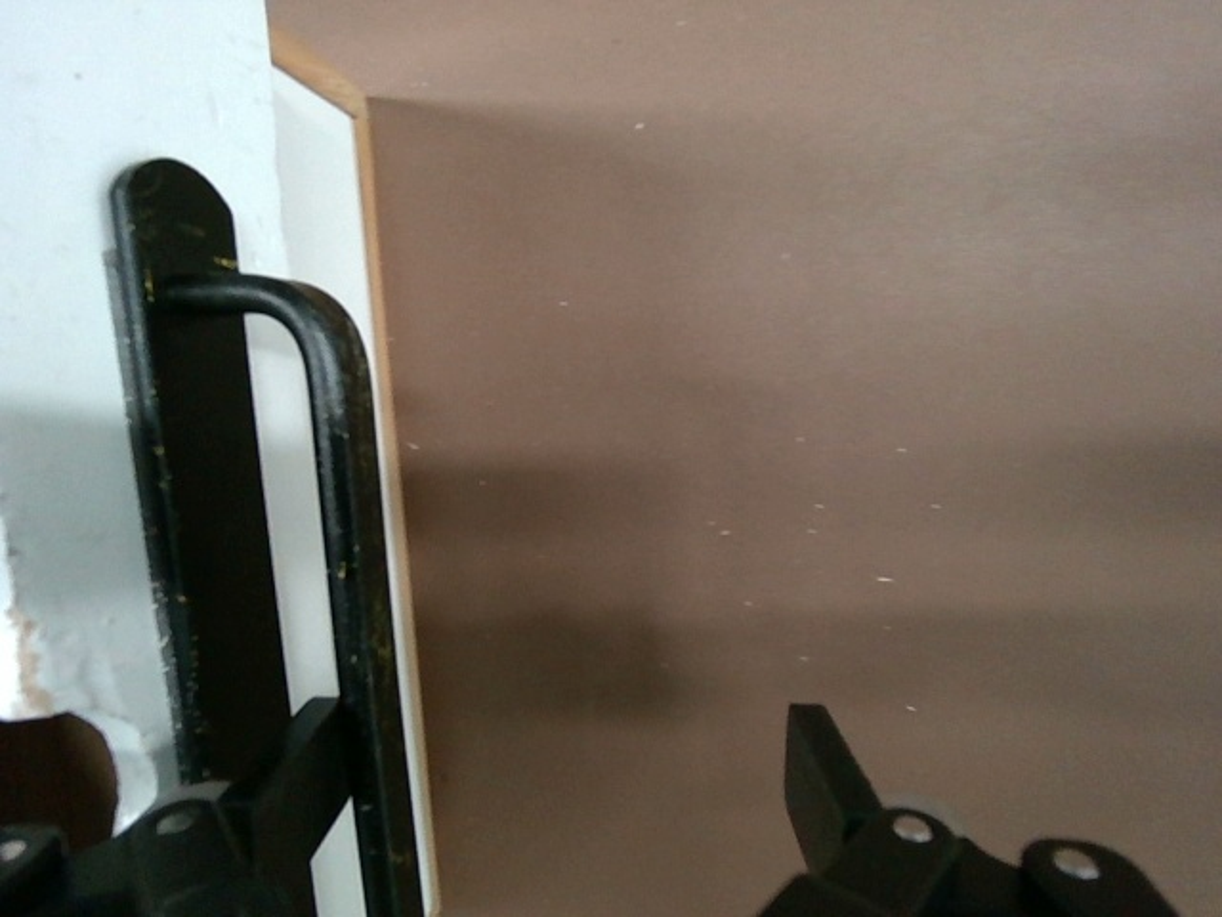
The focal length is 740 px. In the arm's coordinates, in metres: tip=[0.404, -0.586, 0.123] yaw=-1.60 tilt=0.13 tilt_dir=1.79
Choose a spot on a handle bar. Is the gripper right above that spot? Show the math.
Handle bar: at (344, 480)
Spot straight below the gripper: (634, 581)
Gap right in the picture ≈ -0.034 m
Gap up in the picture ≈ 0.064 m
Picture right, in the arm's axes = (cos(yaw), sin(yaw)) = (cos(-1.60), sin(-1.60)) = (-0.029, -1.000)
Picture up, in the arm's axes = (-sin(yaw), cos(yaw)) = (1.000, -0.029)
Move = gap right × picture right + gap up × picture up = -0.034 × (-0.029, -1.000) + 0.064 × (1.000, -0.029) = (0.065, 0.032) m
Goal = tip + move = (0.404, -0.586) + (0.065, 0.032) = (0.469, -0.554) m
Length of the move = √(0.065² + 0.032²) = 0.072 m
Lined up (within 0.02 m)? 0.072 ≥ 0.02, so no
